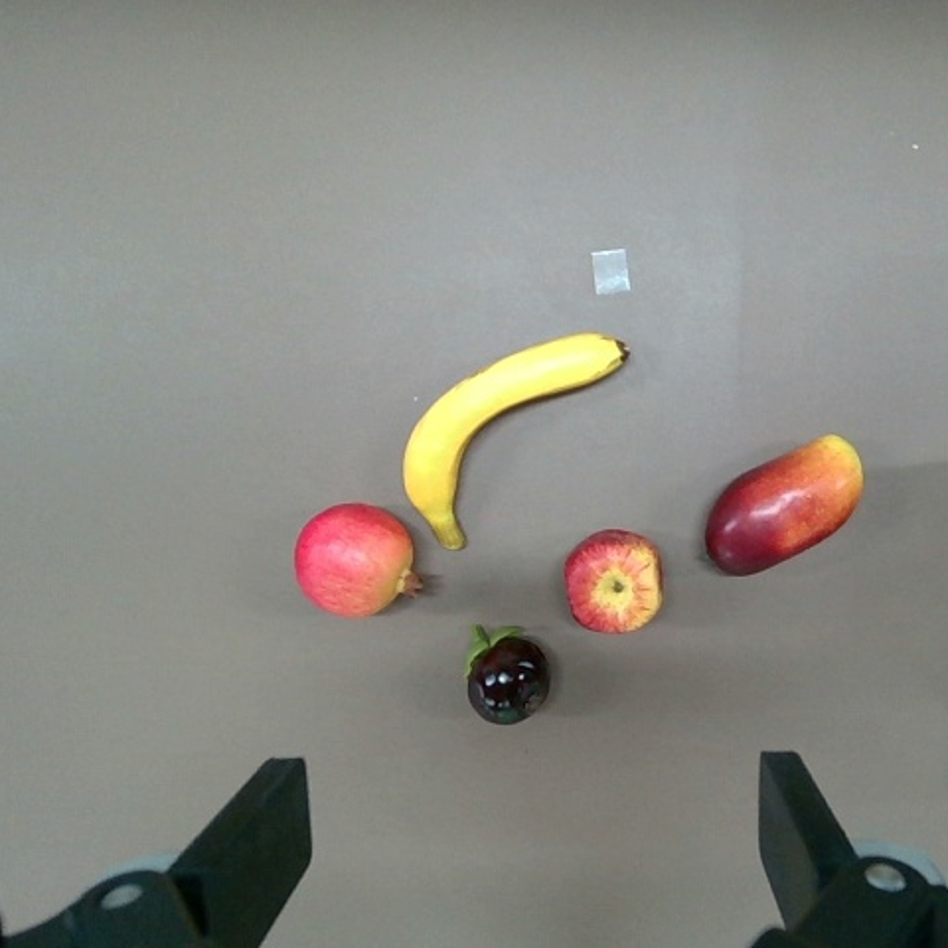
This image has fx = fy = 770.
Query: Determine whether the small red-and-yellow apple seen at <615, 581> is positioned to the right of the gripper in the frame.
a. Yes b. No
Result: a
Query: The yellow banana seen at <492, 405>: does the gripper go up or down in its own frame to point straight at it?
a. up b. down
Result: a
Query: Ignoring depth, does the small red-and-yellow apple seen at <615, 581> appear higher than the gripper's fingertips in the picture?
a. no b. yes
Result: b
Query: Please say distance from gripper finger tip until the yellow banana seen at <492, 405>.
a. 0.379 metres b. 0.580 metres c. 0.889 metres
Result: a
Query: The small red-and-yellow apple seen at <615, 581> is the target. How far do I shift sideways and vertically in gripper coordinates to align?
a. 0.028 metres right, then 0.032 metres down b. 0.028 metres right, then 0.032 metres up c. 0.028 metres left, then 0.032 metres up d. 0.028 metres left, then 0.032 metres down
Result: a
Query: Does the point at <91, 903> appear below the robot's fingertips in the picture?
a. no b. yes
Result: b
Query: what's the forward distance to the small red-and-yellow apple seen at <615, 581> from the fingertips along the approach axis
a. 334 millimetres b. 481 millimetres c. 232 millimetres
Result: a
